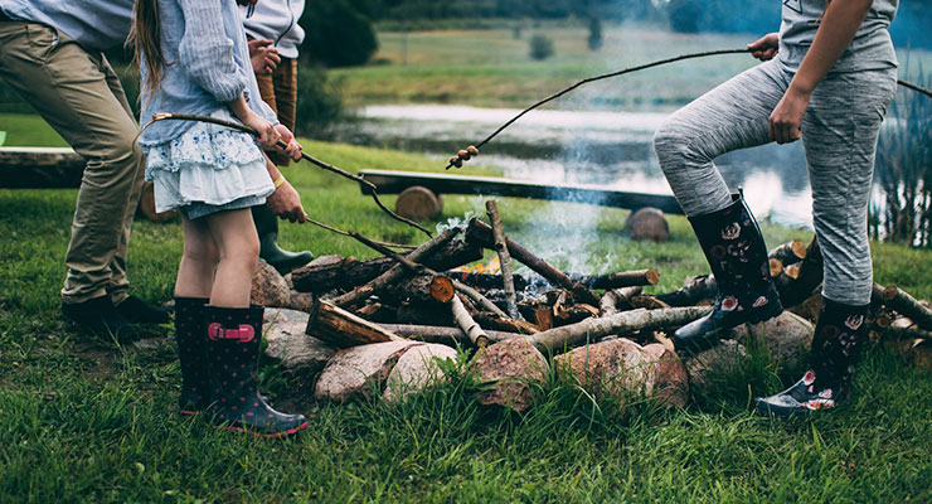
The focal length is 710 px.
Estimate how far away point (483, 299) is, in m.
3.262
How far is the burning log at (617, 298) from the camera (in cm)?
342.0
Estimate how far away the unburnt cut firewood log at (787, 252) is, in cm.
344.7
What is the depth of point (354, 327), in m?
2.861
